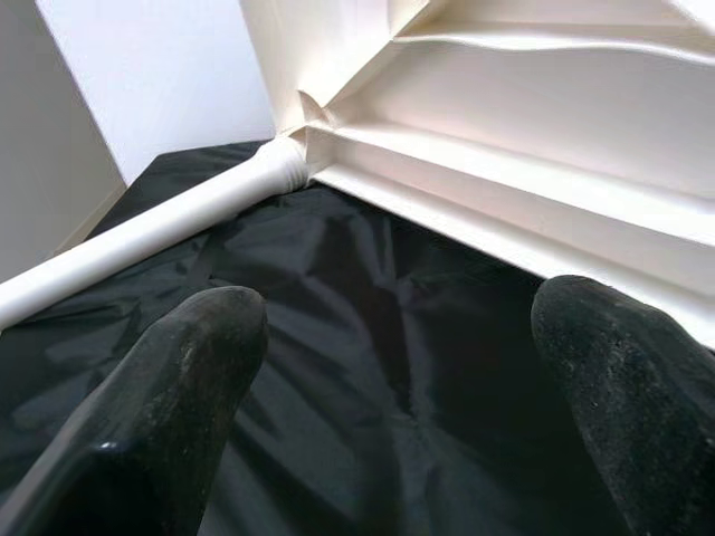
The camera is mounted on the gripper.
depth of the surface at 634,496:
67 mm
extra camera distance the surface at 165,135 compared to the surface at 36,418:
353 mm
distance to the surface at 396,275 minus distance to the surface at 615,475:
220 mm
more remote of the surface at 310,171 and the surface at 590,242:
the surface at 310,171
